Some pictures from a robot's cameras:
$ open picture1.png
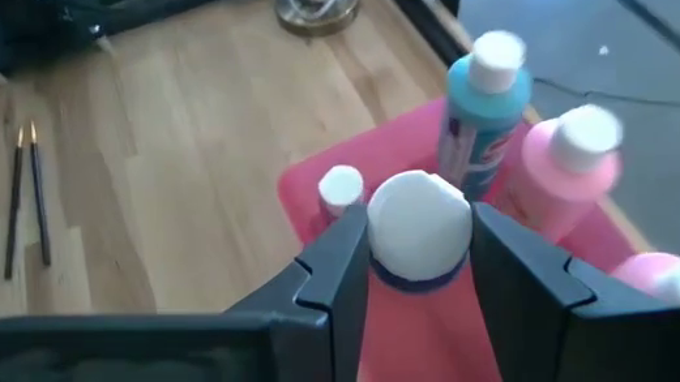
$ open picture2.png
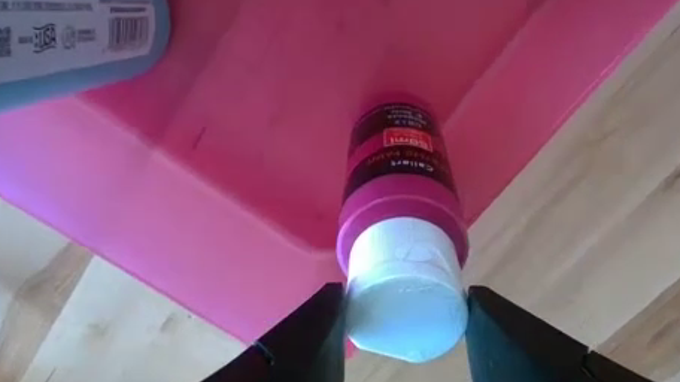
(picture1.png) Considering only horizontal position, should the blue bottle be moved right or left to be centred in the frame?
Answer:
left
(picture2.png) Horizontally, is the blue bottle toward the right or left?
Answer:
left
